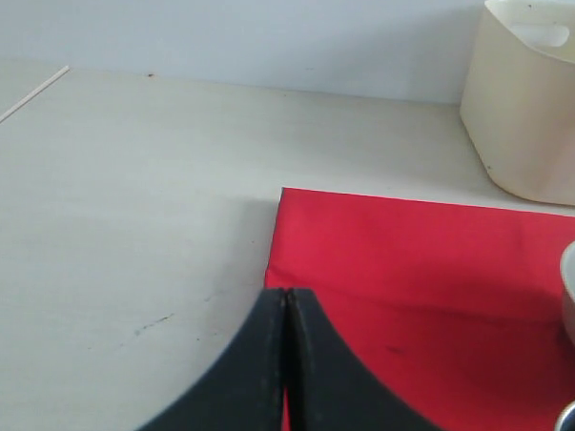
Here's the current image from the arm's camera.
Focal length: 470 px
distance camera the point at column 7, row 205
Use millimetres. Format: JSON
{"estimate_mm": 420}
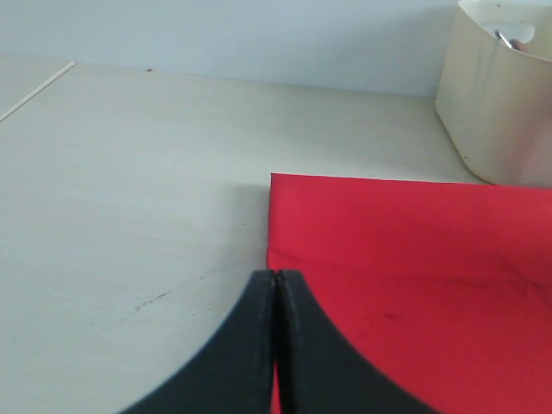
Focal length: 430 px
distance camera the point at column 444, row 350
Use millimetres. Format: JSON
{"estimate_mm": 293}
